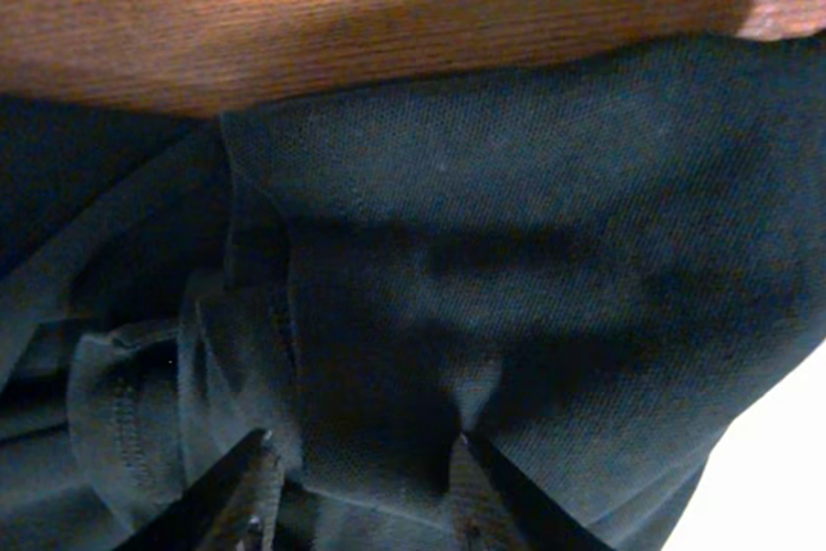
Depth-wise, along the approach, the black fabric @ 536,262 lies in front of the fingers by 2.0 centimeters.
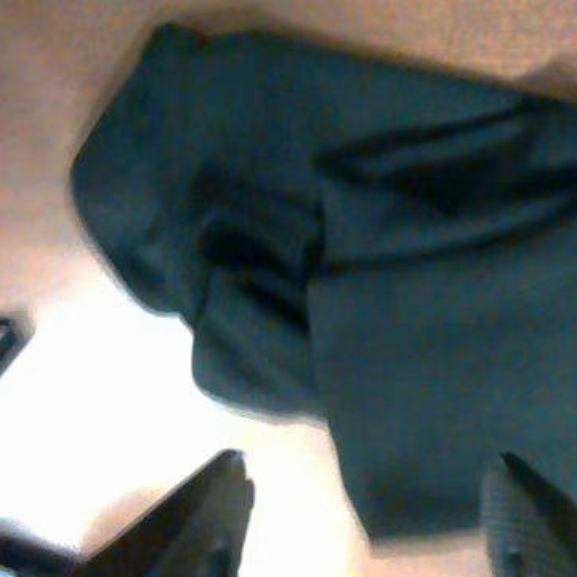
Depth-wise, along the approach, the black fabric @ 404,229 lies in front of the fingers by 14.9 centimeters.
